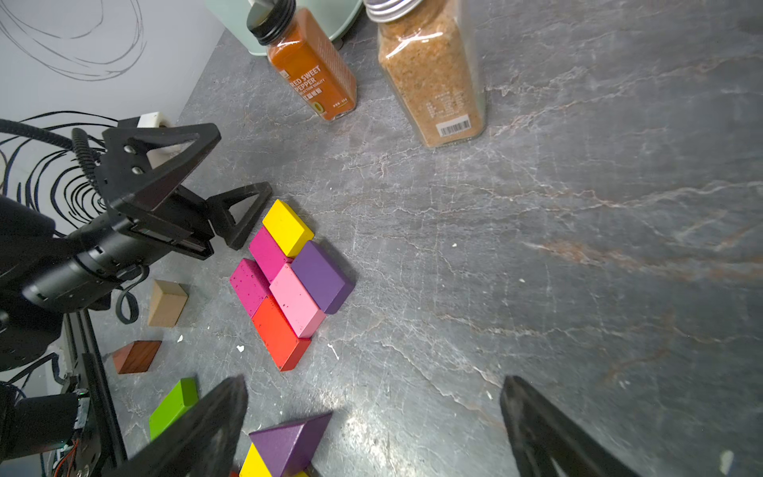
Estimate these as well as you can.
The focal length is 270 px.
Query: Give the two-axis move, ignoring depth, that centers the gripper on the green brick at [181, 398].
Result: left 19.6 centimetres and down 16.9 centimetres
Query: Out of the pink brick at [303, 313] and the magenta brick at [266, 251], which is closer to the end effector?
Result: the pink brick
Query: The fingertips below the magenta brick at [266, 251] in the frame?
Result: yes
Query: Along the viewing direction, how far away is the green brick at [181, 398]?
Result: 27.0 centimetres
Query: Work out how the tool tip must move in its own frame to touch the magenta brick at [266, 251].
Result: left 11.0 centimetres, down 4.4 centimetres and forward 17.2 centimetres
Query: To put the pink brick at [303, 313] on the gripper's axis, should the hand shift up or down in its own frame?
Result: down
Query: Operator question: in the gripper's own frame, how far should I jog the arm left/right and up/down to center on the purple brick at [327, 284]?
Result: left 4.0 centimetres and down 4.1 centimetres
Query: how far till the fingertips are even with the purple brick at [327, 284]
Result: 11.6 centimetres
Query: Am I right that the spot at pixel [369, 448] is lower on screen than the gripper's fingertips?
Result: yes
